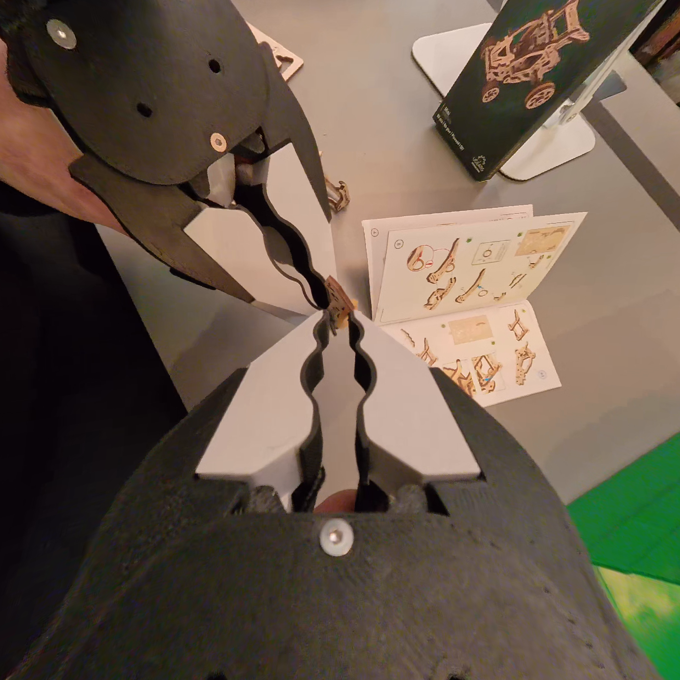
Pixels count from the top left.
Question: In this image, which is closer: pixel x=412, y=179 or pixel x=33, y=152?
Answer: pixel x=33, y=152

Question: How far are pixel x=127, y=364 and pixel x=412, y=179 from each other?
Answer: ~31 centimeters

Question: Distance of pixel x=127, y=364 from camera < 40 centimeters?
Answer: yes

